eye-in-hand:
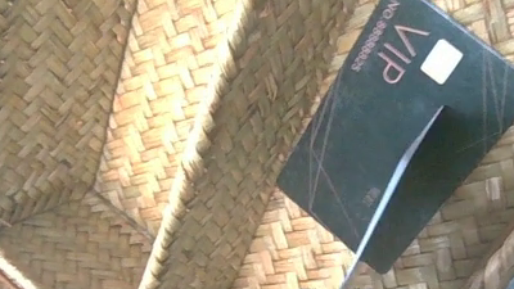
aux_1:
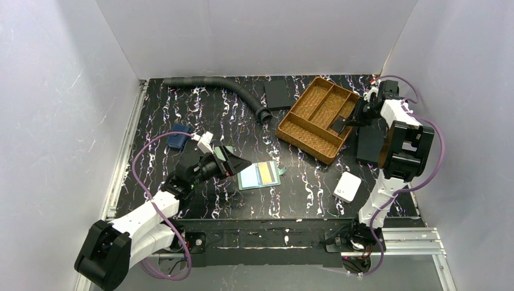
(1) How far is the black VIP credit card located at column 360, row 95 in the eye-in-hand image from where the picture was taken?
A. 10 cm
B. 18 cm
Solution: B
